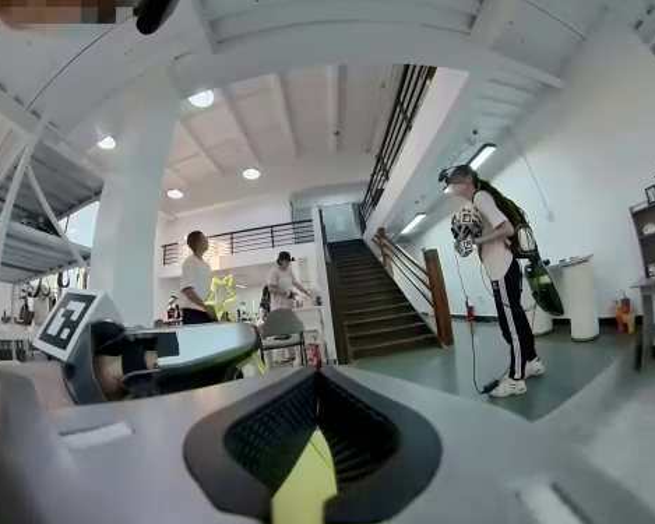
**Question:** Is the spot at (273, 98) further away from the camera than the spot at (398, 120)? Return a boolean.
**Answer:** true

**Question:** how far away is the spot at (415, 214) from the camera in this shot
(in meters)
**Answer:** approx. 4.53 meters

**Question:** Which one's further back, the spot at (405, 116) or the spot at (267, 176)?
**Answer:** the spot at (267, 176)

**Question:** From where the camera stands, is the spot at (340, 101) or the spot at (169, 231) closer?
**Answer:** the spot at (340, 101)

